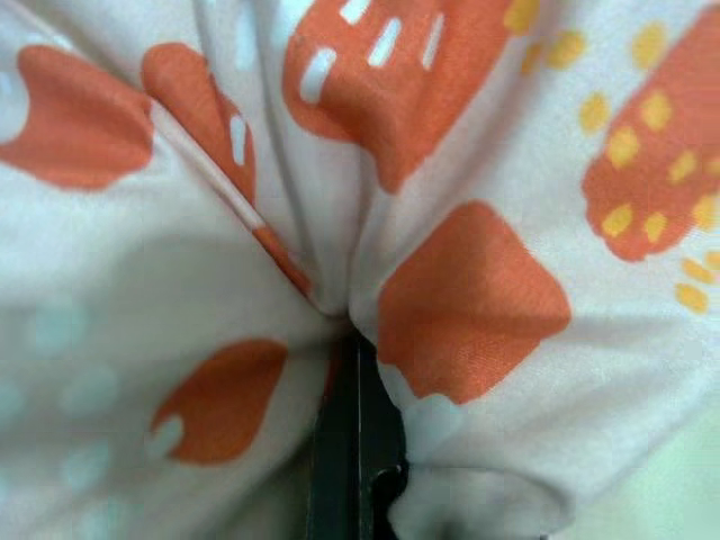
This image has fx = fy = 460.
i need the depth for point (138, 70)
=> around 0.072 m
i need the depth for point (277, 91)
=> around 0.065 m
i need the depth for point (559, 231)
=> around 0.060 m
